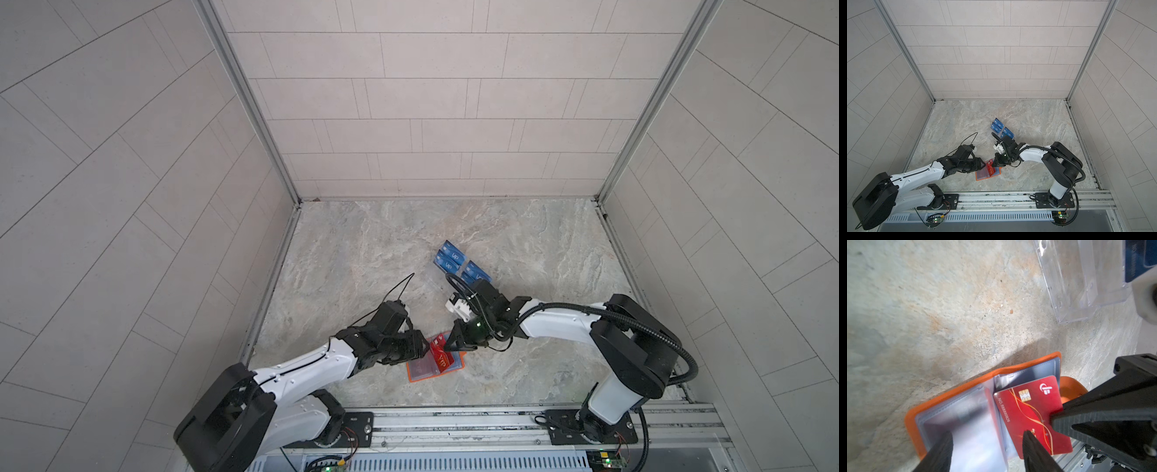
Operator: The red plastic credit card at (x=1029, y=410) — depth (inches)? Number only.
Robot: 4.6
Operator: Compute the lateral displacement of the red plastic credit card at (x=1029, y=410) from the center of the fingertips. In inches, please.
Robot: right 1.5
